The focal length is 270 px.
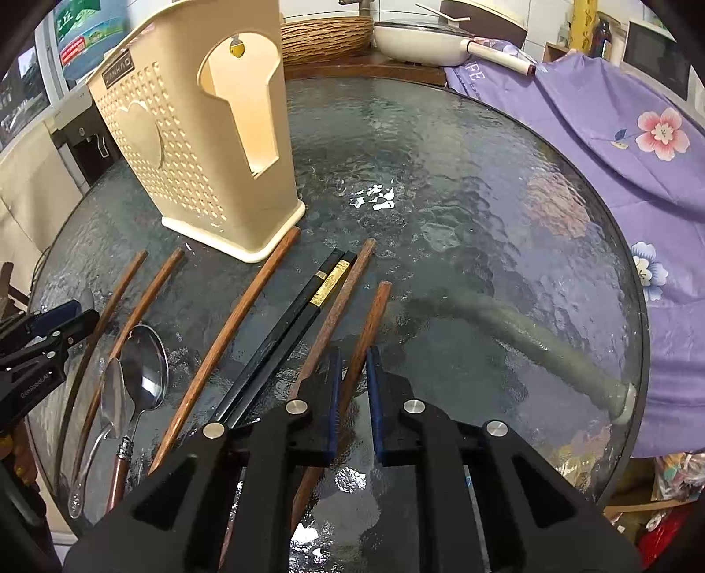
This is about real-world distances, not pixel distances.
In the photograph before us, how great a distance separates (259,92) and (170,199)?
10.4 cm

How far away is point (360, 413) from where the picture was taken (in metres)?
0.119

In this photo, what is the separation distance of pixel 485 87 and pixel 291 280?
0.693 meters

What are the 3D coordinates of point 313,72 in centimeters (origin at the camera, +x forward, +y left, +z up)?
(54.6, 10.2, 55.8)

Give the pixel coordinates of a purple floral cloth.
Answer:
(616,145)

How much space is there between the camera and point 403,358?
134 mm

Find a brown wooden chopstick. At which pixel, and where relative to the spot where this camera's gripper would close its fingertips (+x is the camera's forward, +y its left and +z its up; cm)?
(369, 326), offset (1.2, -0.8, 1.5)

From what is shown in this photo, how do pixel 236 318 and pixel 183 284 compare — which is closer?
pixel 236 318

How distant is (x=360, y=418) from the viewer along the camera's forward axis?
0.118m

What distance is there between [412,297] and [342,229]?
69 mm

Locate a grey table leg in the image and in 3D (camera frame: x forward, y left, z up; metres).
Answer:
(528, 339), at (0.134, -0.105, -0.032)

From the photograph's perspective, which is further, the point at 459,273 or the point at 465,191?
the point at 465,191

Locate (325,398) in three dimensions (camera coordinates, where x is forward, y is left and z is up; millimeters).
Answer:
(84, 9, -38)

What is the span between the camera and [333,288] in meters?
0.154

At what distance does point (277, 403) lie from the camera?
0.400 ft

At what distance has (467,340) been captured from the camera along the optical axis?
137mm

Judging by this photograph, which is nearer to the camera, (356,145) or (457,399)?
(457,399)

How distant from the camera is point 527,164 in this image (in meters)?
0.242

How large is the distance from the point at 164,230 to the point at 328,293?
172 mm

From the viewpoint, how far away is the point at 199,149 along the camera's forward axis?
100 millimetres
